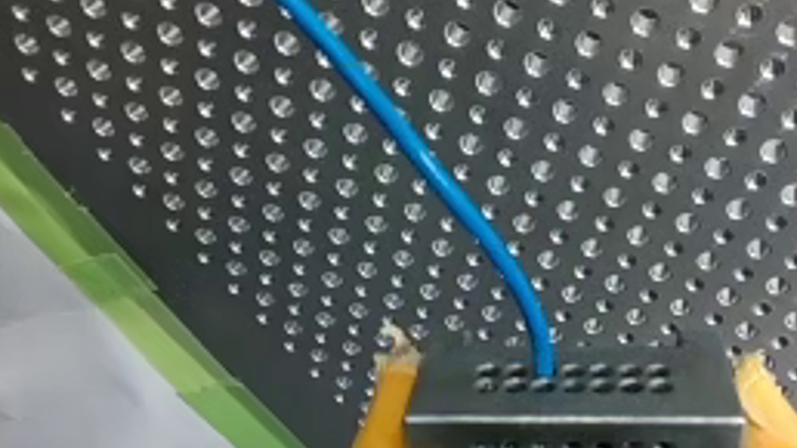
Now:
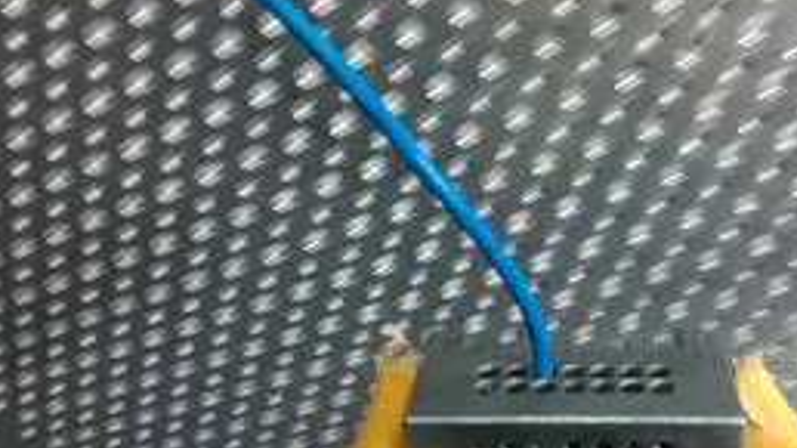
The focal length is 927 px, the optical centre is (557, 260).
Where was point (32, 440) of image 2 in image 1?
[262, 329]
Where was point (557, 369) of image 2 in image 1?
on the gripper
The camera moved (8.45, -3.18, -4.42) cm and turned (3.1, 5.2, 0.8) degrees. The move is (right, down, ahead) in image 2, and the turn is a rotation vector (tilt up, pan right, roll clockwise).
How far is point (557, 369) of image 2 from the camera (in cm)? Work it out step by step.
Same point in image 1: it moves with the camera, so can't triangulate
Depth: about 11.6 cm
